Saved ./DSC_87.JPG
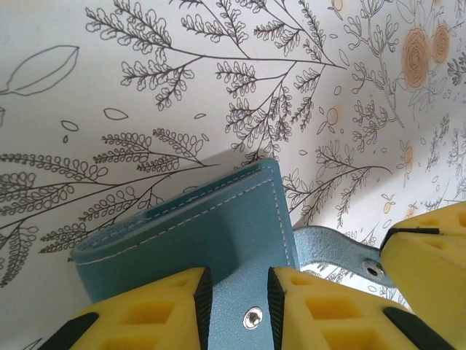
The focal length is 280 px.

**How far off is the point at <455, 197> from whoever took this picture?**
Looks like 272mm.

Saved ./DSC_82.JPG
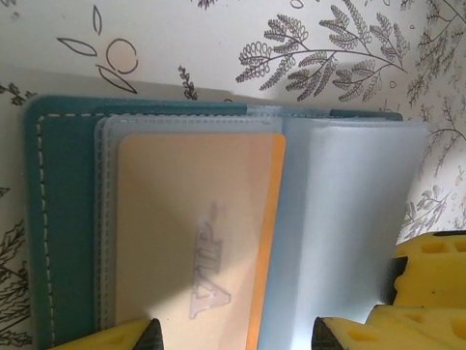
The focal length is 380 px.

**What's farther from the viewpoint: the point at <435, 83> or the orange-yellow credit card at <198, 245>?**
The point at <435, 83>, I'd say.

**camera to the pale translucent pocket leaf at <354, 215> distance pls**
Estimated at 132mm.

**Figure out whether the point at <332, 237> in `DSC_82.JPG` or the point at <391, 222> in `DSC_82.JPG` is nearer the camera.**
The point at <332, 237> in `DSC_82.JPG` sits closer.

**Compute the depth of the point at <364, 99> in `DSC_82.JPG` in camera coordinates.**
Somewhere near 159mm.

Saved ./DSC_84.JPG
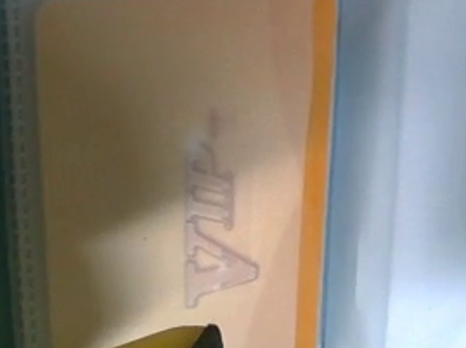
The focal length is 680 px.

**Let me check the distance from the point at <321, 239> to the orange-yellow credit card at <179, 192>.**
Roughly 37mm.

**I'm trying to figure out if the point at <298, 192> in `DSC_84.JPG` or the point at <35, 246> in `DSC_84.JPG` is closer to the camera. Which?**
Going with the point at <35, 246> in `DSC_84.JPG`.

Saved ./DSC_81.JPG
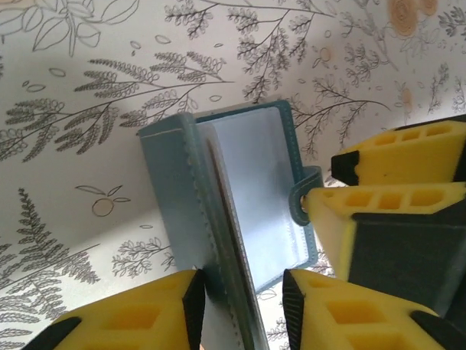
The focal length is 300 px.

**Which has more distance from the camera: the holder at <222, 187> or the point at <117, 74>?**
The point at <117, 74> is deeper.

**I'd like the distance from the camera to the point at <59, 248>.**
Estimated at 125mm.

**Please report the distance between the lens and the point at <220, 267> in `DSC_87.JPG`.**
98mm or so.

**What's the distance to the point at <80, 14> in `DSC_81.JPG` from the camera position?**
Estimated at 123mm.

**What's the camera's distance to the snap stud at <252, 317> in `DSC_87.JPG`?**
The snap stud at <252, 317> in `DSC_87.JPG` sits about 110mm away.

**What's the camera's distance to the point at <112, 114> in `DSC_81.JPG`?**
Estimated at 131mm.

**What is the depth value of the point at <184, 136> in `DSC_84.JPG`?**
It's about 104mm away.

